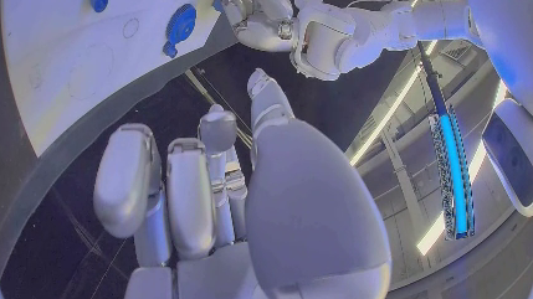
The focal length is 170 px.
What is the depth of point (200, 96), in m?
0.887
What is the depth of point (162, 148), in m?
0.711
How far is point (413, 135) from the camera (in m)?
2.396
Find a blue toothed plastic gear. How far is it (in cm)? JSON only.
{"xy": [182, 24], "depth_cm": 22.0}
